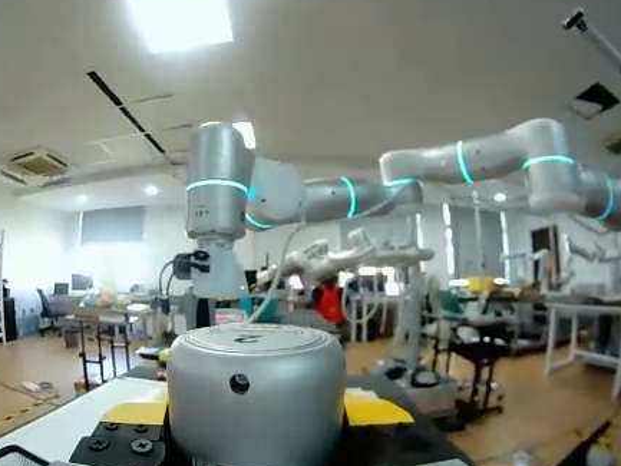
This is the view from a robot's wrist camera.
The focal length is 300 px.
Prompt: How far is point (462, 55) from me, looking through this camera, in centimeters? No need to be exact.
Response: Estimated at 188 cm.

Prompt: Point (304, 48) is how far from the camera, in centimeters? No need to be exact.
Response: The depth is 195 cm.

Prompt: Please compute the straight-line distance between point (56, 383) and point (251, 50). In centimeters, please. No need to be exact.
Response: Around 333 cm.

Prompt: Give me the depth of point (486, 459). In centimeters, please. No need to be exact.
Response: Estimated at 115 cm.

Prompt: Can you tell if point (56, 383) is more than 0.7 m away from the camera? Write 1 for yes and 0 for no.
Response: 1

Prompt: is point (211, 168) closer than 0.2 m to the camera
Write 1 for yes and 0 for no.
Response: 0

